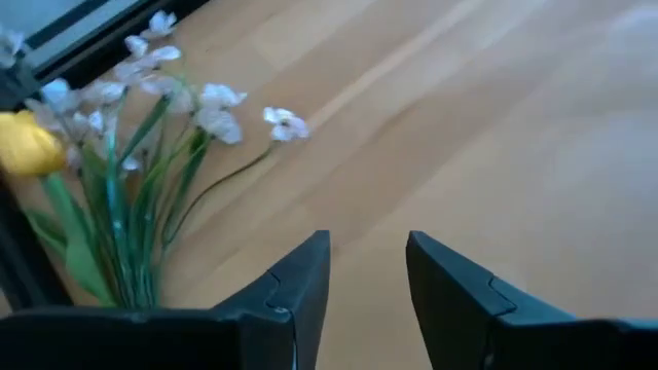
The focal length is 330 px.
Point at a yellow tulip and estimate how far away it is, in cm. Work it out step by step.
Location: (26, 145)
Opposite edges: (30, 111), (34, 176)
Size in the image = sqrt((34 - 30)^2 + (176 - 111)^2) = 65 px
True size ≈ 4.5 cm
Depth = focal length * true size / size in the image = 330 * 4.5 / 65 = 22.8 cm
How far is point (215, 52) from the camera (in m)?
0.27
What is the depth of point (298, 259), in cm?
8.3
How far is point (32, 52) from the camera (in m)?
0.26
